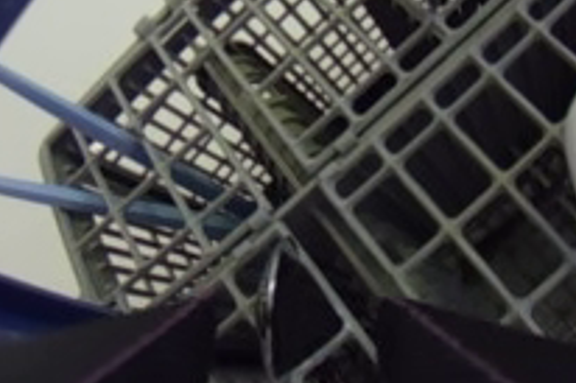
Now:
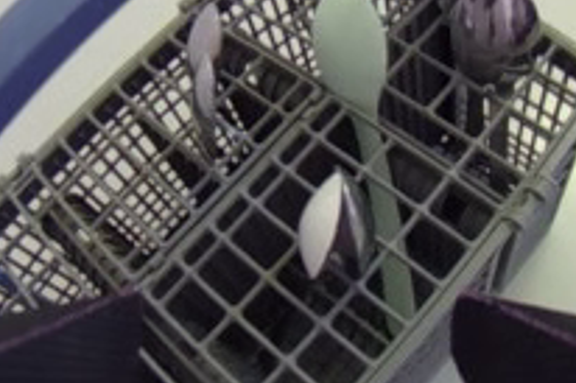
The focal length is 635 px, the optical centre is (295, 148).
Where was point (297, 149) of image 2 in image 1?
[552, 1]
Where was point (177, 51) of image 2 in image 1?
out of view
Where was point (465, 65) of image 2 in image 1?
out of view
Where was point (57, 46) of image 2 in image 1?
out of view
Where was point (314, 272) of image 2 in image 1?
out of view
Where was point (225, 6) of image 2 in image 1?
out of view
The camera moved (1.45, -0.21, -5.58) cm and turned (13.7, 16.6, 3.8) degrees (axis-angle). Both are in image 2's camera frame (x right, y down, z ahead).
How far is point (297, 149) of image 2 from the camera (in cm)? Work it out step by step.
Same point in image 1: (552, 1)
Lens distortion: too large to triangulate
Depth by eye ≈ 20.1 cm
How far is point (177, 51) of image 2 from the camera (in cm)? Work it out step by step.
Same point in image 1: out of view, so can't triangulate
Depth by eye ≈ 24.2 cm
